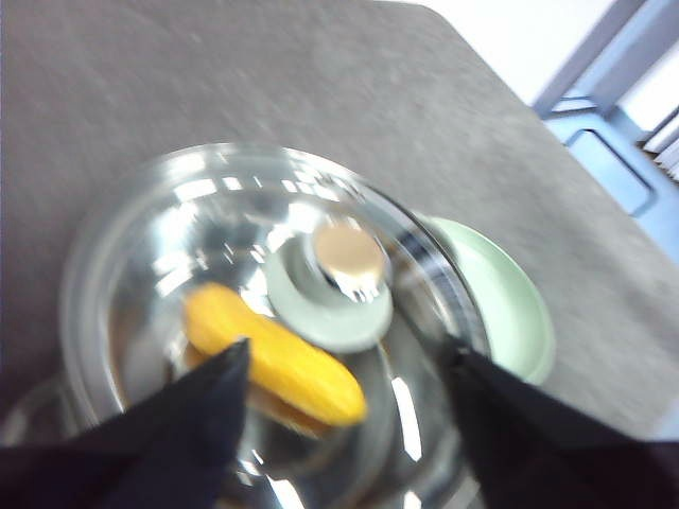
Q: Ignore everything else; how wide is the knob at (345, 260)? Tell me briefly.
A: Something like 4.1 centimetres.
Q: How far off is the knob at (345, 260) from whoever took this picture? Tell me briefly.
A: The depth is 23.0 centimetres.
